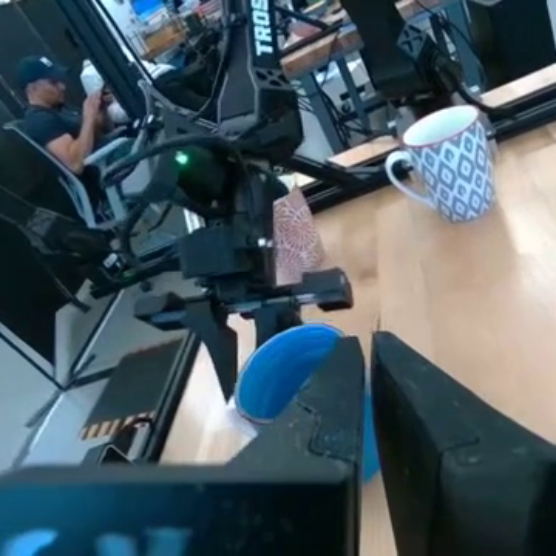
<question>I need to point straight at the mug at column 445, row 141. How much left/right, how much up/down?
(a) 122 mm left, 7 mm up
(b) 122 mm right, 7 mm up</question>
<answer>(b) 122 mm right, 7 mm up</answer>
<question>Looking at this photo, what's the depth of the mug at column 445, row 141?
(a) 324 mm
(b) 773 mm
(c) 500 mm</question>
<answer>(c) 500 mm</answer>
